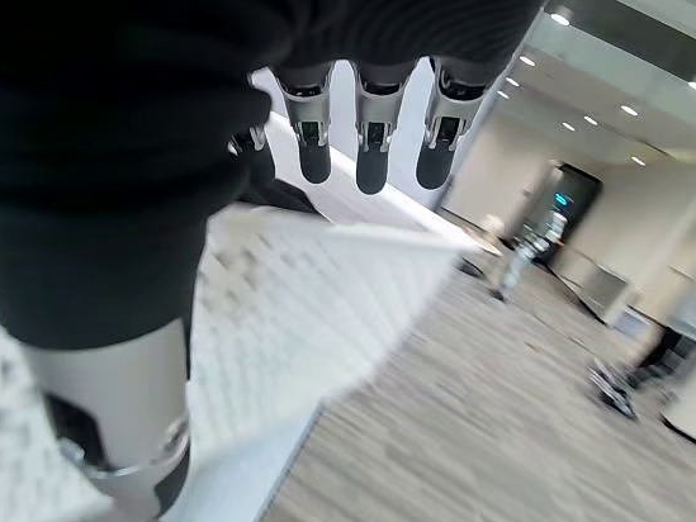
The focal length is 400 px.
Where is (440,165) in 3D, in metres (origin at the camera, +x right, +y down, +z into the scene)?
(0.038, -0.040, 0.168)

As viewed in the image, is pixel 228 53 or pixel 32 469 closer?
pixel 228 53

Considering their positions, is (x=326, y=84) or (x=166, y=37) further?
(x=326, y=84)

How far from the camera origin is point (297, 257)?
0.18 meters

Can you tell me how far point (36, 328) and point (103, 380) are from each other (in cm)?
1.3

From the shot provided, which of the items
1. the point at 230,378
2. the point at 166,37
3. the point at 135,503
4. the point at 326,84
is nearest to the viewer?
the point at 166,37

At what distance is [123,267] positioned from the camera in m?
0.05

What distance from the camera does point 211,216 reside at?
6.2 cm

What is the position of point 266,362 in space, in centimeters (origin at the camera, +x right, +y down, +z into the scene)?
(-4.2, 5.3, 20.8)

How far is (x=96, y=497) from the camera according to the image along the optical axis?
17.8cm

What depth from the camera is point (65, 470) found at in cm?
16.0

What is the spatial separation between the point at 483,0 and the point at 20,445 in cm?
19.6

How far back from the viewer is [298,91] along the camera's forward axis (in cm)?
14.2

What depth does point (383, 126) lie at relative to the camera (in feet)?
0.54

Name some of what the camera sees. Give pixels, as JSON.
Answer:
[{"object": "person", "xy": [514, 260]}]

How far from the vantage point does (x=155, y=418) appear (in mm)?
73

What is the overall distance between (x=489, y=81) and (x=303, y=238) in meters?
0.10
